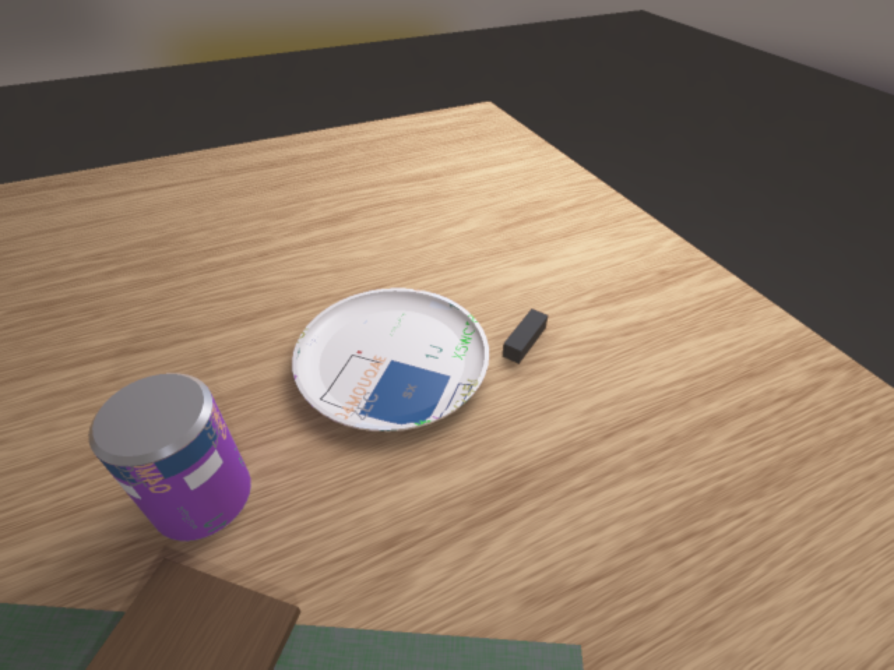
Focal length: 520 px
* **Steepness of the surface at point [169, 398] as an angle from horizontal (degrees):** 0
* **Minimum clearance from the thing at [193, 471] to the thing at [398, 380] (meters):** 0.071
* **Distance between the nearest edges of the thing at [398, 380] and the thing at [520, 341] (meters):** 0.015
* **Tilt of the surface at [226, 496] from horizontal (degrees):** 90
